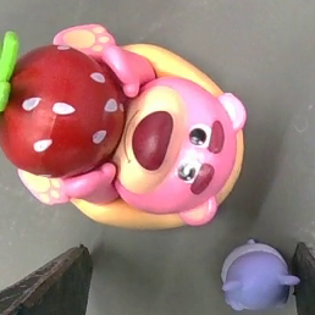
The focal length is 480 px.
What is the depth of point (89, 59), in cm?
11.0
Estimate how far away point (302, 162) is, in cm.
15.3
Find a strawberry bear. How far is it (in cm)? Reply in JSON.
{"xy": [137, 140], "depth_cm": 11.5}
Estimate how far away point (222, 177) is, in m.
0.124
